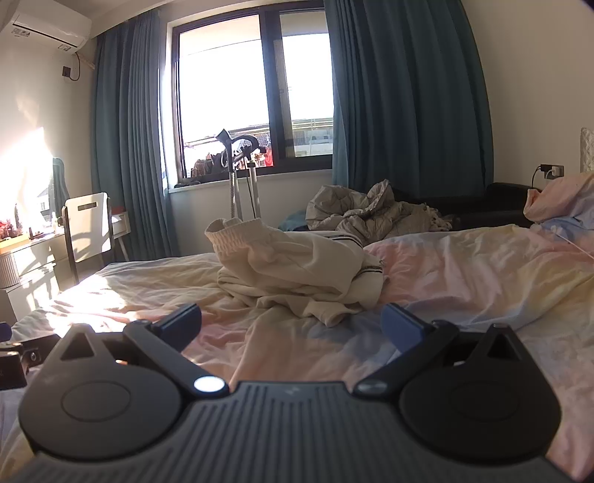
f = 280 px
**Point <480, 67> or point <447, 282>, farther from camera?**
point <480, 67>

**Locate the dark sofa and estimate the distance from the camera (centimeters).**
<497, 200>, 150.4 cm

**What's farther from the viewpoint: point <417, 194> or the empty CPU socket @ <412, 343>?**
no empty CPU socket visible

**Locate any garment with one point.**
<300, 271>

